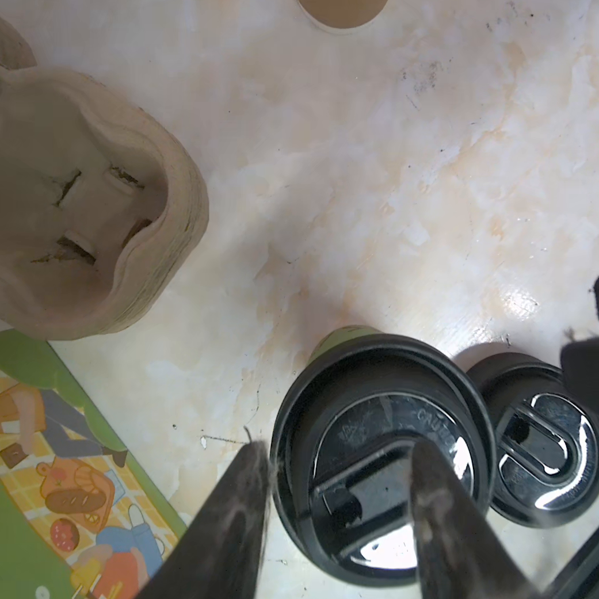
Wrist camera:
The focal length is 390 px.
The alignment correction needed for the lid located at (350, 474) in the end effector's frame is 6 mm right and 39 mm down.
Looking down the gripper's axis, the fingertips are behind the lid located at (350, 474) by 26 mm.
